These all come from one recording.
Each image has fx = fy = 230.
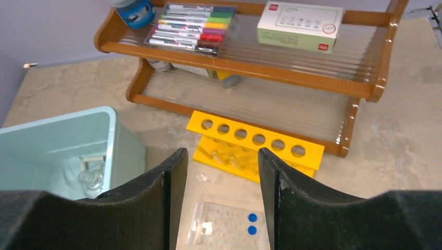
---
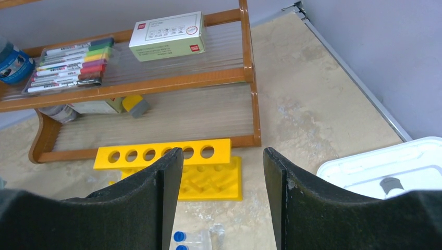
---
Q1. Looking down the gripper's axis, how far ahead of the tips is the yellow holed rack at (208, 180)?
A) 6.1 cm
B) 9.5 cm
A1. B

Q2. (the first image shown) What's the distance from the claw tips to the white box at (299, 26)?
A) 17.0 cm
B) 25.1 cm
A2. B

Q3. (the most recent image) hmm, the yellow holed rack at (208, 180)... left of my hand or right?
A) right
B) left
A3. B

